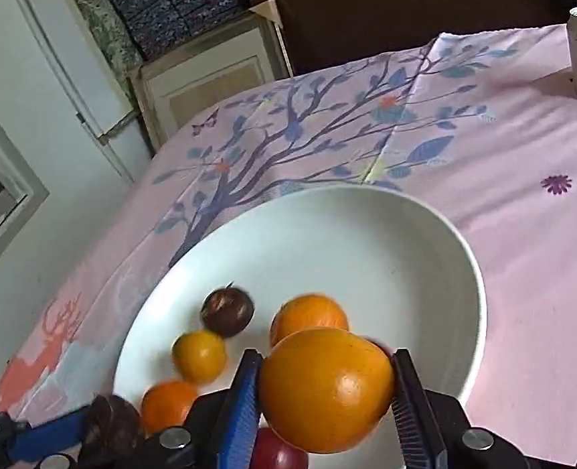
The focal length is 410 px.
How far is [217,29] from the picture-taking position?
4.065 feet

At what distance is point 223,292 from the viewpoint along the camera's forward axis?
301mm

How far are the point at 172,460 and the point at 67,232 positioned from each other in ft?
4.744

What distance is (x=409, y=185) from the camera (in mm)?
344

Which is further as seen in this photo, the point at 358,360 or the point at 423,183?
the point at 423,183

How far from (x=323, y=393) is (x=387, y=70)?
1.711 feet

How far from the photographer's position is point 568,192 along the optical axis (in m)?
0.256

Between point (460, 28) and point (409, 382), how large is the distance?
1.160 meters

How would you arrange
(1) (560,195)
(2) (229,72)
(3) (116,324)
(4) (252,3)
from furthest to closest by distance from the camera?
(2) (229,72), (4) (252,3), (3) (116,324), (1) (560,195)

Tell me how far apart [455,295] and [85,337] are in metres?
0.363

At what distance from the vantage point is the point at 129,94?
5.001 feet

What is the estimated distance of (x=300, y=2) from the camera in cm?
111.7

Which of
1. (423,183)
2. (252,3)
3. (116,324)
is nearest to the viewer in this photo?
(423,183)

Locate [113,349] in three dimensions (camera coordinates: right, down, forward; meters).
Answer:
(-0.167, 0.105, 0.355)

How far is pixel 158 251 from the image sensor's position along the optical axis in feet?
1.463

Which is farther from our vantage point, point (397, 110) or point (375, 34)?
point (375, 34)

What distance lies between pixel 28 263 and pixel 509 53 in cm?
138.1

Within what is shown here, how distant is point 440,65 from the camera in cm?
49.1

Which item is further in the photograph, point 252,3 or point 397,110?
point 252,3

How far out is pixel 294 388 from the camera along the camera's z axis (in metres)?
0.099

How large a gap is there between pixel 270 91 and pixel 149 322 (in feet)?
1.546

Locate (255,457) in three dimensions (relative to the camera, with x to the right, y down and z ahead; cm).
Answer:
(-1.8, 10.7, 17.8)

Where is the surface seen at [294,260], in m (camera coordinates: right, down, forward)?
(0.004, 0.020, 0.322)
